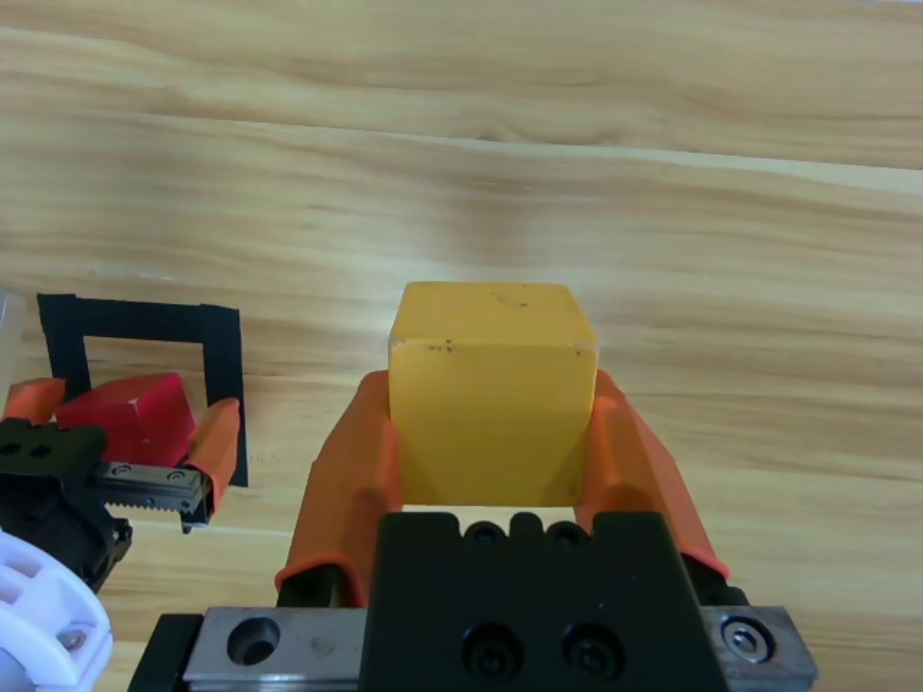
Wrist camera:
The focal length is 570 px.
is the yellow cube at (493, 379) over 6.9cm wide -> no
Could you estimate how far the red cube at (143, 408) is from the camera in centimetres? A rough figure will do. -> It's about 26cm away.
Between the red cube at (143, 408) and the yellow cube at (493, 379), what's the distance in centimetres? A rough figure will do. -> It comes to 21cm.
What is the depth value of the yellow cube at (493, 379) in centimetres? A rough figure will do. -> Somewhere near 11cm.
